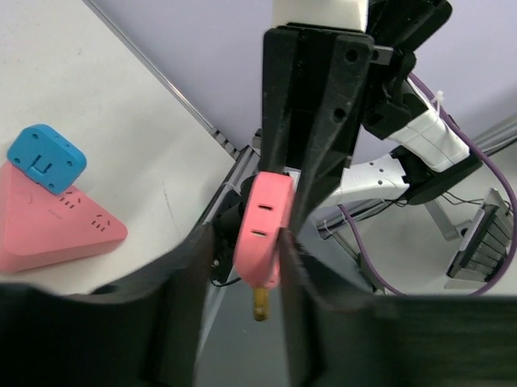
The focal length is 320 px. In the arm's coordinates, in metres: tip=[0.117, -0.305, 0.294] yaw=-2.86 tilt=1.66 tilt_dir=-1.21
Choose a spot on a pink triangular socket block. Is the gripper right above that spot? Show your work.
Pink triangular socket block: at (47, 229)
Spot straight below the gripper: (244, 233)
Error right in the picture ≈ -0.061 m
Error up in the picture ≈ 0.107 m
Picture right, in the arm's axes = (cos(yaw), sin(yaw)) = (cos(-2.86), sin(-2.86)) = (-0.961, -0.278)
Picture up, in the arm's axes = (-sin(yaw), cos(yaw)) = (0.278, -0.961)
Move = error right * picture right + error up * picture up = -0.061 * (-0.961, -0.278) + 0.107 * (0.278, -0.961) = (0.088, -0.086) m
Goal = tip + move = (0.117, -0.305) + (0.088, -0.086) = (0.205, -0.391) m
Distance to move = sqrt(0.088^2 + (-0.086)^2) = 0.123 m
Lined up (within 0.02 m)? 0.123 >= 0.02, so no
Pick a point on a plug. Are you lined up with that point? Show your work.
Plug: at (40, 152)
Spot straight below the gripper: (244, 233)
Error right in the picture ≈ -0.105 m
Error up in the picture ≈ 0.164 m
Picture right, in the arm's axes = (cos(yaw), sin(yaw)) = (cos(-2.86), sin(-2.86)) = (-0.961, -0.278)
Picture up, in the arm's axes = (-sin(yaw), cos(yaw)) = (0.278, -0.961)
Move = error right * picture right + error up * picture up = -0.105 * (-0.961, -0.278) + 0.164 * (0.278, -0.961) = (0.146, -0.128) m
Goal = tip + move = (0.117, -0.305) + (0.146, -0.128) = (0.263, -0.433) m
Distance to move = sqrt(0.146^2 + (-0.128)^2) = 0.194 m
Lined up (within 0.02 m)? 0.194 >= 0.02, so no
